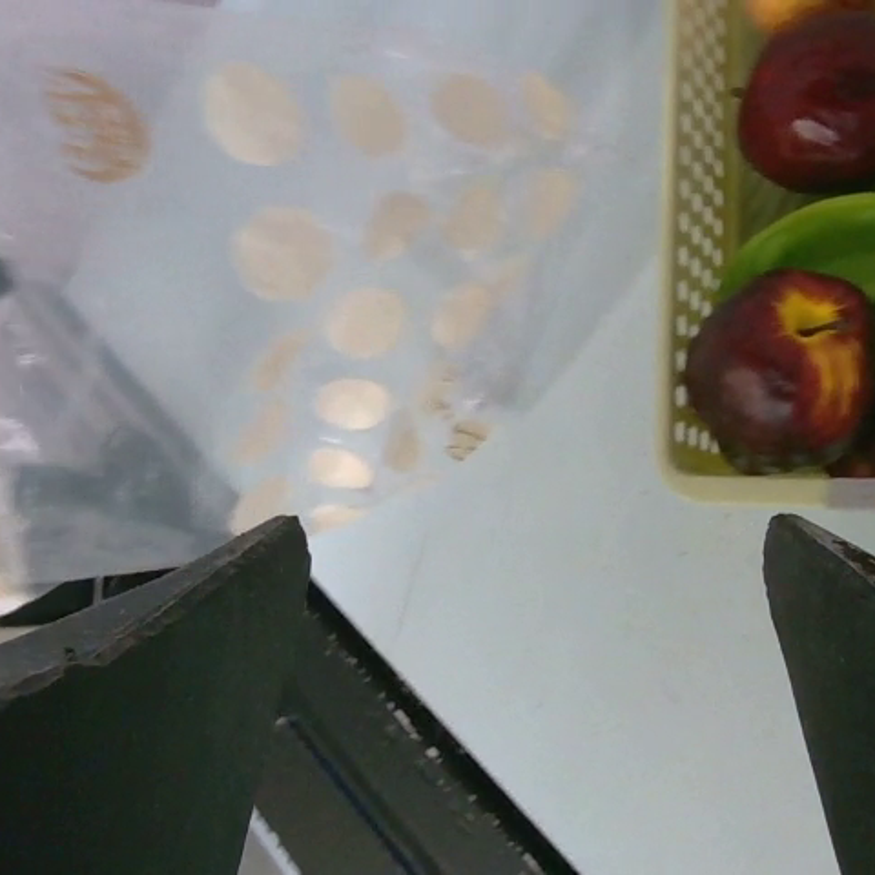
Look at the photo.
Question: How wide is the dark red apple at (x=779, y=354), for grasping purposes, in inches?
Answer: 2.6

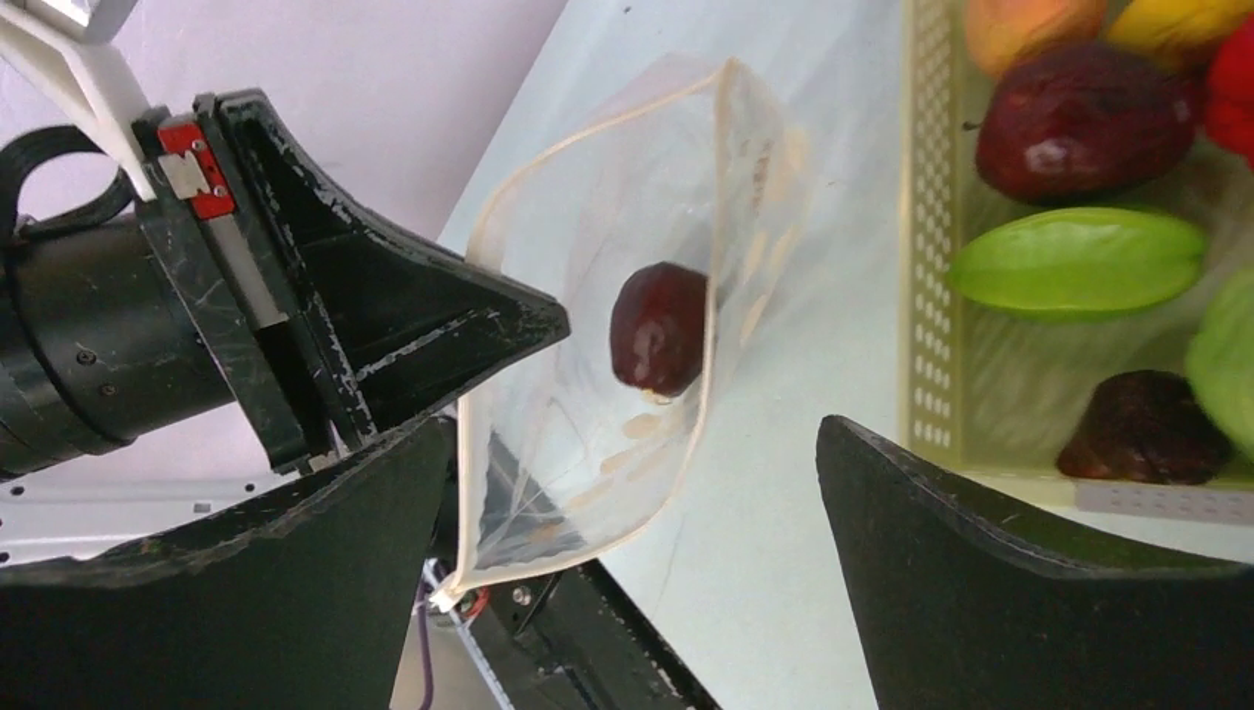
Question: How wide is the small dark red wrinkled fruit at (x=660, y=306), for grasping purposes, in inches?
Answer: 2.3

